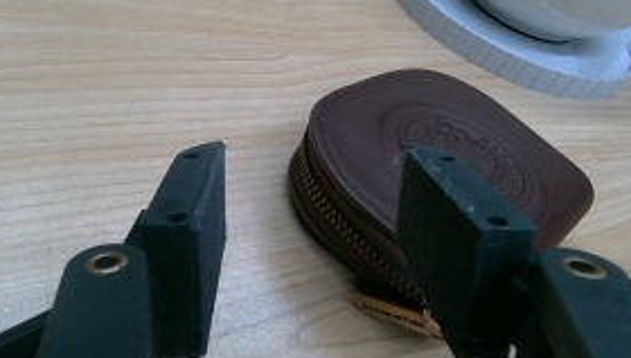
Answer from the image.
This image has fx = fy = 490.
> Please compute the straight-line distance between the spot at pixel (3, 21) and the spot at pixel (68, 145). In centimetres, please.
7.4
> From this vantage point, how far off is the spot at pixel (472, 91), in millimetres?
210
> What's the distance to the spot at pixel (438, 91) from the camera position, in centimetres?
19.9
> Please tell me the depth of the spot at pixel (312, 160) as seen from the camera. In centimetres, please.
15.1
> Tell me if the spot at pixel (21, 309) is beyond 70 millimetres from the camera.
Yes
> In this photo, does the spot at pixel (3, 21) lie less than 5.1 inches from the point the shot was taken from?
No
